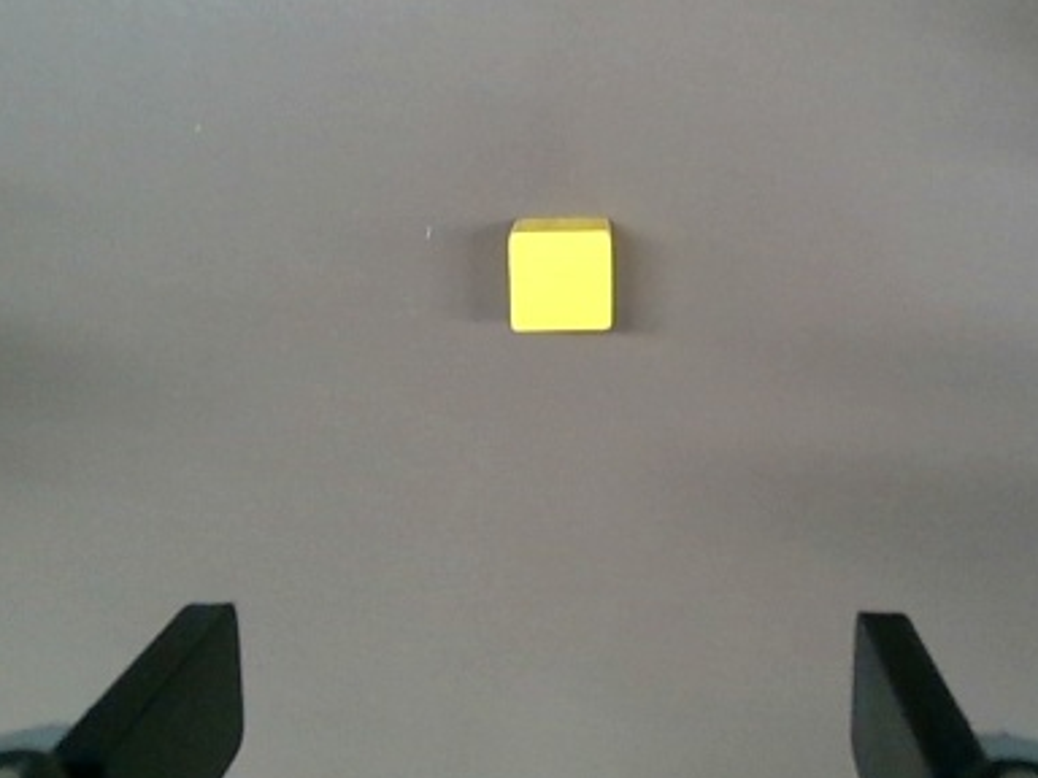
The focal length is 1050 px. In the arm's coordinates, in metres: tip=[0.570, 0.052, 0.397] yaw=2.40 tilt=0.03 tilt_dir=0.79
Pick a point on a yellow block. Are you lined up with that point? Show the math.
Yellow block: at (560, 255)
Spot straight below the gripper: (597, 279)
Gap right in the image ~ -0.018 m
Gap up in the image ~ 0.012 m
Image right, in the arm's axes = (cos(yaw), sin(yaw)) = (cos(2.40), sin(2.40)) = (-0.737, 0.675)
Image up, in the arm's axes = (-sin(yaw), cos(yaw)) = (-0.675, -0.737)
Move = gap right * image right + gap up * image up = -0.018 * (-0.737, 0.675) + 0.012 * (-0.675, -0.737) = (0.005, -0.021) m
New position = tip + move = (0.570, 0.052) + (0.005, -0.021) = (0.575, 0.031) m
Distance to move = sqrt(0.005**2 + (-0.021)**2) = 0.022 m
Lined up (within 0.02 m)? 0.022 >= 0.02, so no
